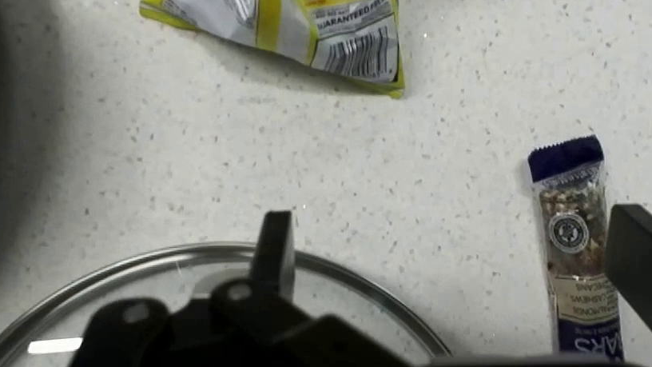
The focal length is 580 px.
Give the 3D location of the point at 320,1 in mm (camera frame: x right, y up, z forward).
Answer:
(-2, 76, 241)

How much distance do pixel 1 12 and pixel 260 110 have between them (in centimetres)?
12.6

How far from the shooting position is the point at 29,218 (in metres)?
0.278

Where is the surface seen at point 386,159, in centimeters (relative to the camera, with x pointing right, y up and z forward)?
(3.1, 1.2, 29.7)

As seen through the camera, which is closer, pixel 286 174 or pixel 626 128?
pixel 286 174

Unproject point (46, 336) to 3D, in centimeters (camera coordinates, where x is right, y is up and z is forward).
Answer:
(-13.1, -7.2, 28.1)

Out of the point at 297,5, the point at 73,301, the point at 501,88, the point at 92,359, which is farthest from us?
the point at 501,88

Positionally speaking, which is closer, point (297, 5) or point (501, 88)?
point (297, 5)

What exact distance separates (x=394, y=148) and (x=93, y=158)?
0.147m

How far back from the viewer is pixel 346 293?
0.975ft

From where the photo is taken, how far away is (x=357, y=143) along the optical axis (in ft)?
0.966

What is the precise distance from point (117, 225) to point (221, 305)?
0.626ft

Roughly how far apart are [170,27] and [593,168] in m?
0.224

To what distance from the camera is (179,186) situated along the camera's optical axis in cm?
28.5

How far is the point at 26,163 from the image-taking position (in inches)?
10.88

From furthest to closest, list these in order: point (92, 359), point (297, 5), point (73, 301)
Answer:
point (73, 301) > point (297, 5) > point (92, 359)

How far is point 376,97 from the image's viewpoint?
0.967 feet

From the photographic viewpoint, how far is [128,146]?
0.923 feet

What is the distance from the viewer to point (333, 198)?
0.294m

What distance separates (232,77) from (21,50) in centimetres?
9.7

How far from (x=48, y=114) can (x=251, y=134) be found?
0.310 feet

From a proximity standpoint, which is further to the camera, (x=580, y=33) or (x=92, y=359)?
(x=580, y=33)

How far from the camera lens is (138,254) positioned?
28.4 centimetres
